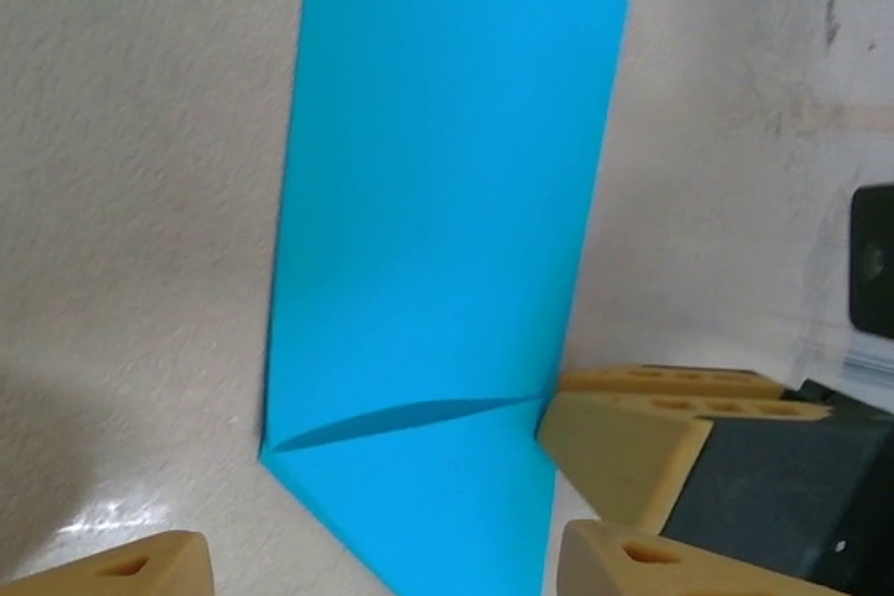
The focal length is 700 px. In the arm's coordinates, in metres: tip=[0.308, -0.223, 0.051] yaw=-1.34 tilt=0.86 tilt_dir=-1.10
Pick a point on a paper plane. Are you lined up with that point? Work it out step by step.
Paper plane: at (434, 272)
Where the gripper would land if it went straight down: (224, 468)
Gap right in the image: about 0.053 m
Gap up in the image: about 0.025 m
Image right, in the arm's axes = (cos(yaw), sin(yaw)) = (cos(-1.34), sin(-1.34)) = (0.229, -0.973)
Image up, in the arm's axes = (-sin(yaw), cos(yaw)) = (0.973, 0.229)
Move = gap right * image right + gap up * image up = 0.053 * (0.229, -0.973) + 0.025 * (0.973, 0.229) = (0.036, -0.046) m
Target = tip + move = (0.308, -0.223) + (0.036, -0.046) = (0.344, -0.269) m
Length of the move = sqrt(0.036^2 + (-0.046)^2) = 0.058 m
Lined up (within 0.02 m)? 0.058 >= 0.02, so no
